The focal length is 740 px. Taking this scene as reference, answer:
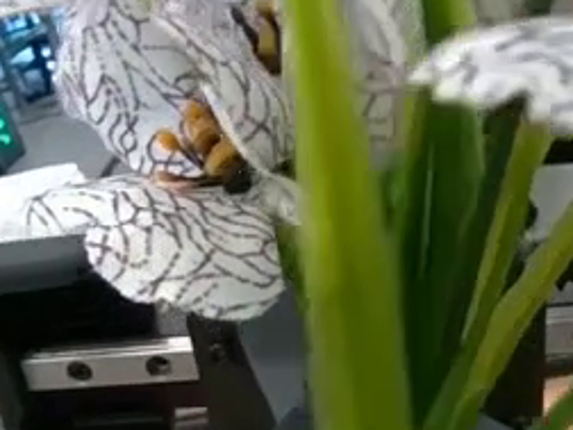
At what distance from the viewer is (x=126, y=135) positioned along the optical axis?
95mm

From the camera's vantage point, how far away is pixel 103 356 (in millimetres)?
183

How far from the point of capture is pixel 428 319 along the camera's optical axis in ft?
0.280

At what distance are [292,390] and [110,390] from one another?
0.218 feet

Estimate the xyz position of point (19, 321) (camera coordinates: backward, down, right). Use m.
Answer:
(-0.185, 0.027, -0.067)

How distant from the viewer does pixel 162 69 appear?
0.094 meters

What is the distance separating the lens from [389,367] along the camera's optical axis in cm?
7.6

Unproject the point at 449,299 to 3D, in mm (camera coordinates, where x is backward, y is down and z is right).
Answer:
(-86, 10, 19)

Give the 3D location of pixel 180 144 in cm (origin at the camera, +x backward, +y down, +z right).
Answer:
(-9.5, -0.9, -1.3)

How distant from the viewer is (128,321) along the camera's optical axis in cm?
18.5

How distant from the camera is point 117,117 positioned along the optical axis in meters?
0.094

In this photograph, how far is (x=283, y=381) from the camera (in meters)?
0.148

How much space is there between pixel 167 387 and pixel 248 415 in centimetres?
3.1

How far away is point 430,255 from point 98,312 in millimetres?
119

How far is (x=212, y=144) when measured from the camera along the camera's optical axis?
95 mm
